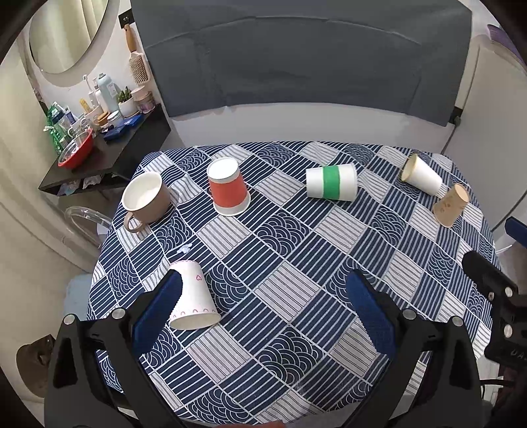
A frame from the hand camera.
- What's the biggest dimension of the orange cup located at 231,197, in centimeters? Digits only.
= 10.7
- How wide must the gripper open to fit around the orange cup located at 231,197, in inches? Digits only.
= 2.3
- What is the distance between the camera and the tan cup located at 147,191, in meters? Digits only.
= 0.377
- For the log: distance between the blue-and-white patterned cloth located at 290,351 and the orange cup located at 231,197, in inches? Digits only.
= 10.4
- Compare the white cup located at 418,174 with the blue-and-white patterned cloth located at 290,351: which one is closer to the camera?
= blue-and-white patterned cloth
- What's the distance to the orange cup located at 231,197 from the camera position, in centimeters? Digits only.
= 34.5
